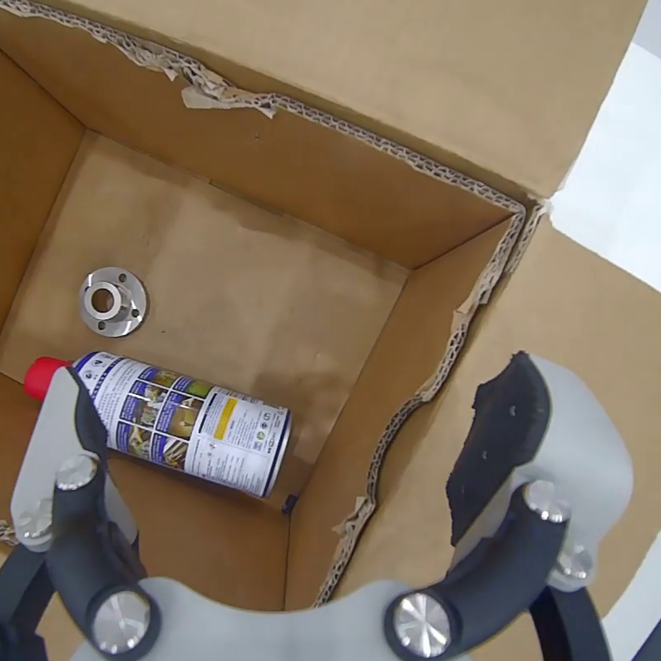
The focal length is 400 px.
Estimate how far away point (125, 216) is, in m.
0.32
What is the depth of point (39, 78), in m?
0.24
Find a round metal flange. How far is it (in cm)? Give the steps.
Location: (113, 299)
Opposite edges: (113, 267), (113, 337)
Apparent size = 337 − 267 = 70 px
Real size ≈ 5.5 cm
Distance from the camera = focal length × real size ÷ apparent size = 400 × 5.5 ÷ 70 = 31.4 cm
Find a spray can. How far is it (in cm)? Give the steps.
Location: (205, 430)
Opposite edges: (160, 465), (189, 377)
Apparent size = √((189 − 160)² + (465 − 377)²) = 93 px
Real size ≈ 6.1 cm
Distance from the camera = focal length × real size ÷ apparent size = 400 × 6.1 ÷ 93 = 26.2 cm
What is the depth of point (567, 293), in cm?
15.3
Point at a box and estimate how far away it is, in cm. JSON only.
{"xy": [323, 137], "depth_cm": 16.9}
